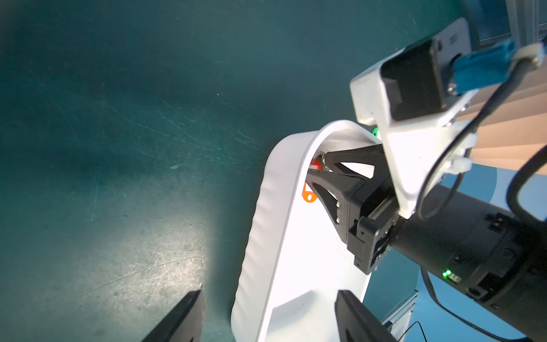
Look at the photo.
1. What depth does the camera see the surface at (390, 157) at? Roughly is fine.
12 centimetres
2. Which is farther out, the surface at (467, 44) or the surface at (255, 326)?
the surface at (255, 326)
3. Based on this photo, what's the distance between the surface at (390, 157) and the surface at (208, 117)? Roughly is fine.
13 centimetres
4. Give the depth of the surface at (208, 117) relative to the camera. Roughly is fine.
15 centimetres
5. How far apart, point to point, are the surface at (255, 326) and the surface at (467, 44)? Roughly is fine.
21 centimetres
